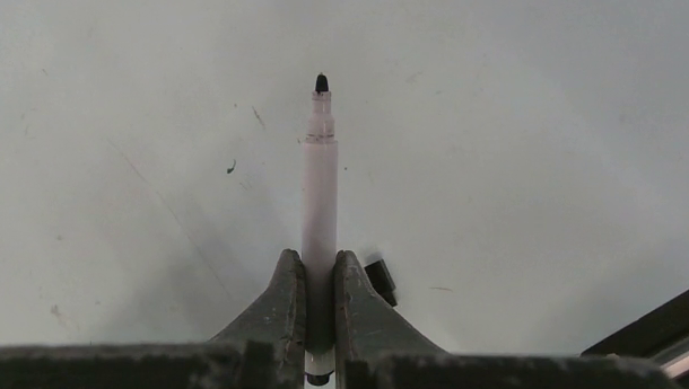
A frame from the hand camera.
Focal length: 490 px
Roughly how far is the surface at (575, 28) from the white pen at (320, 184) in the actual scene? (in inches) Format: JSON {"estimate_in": 10.3}
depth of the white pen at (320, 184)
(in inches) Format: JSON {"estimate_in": 4.7}
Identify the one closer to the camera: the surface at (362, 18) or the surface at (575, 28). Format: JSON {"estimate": "surface at (575, 28)"}
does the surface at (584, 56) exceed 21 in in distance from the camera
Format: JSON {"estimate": false}
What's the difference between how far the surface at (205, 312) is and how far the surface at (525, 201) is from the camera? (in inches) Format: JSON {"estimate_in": 3.1}
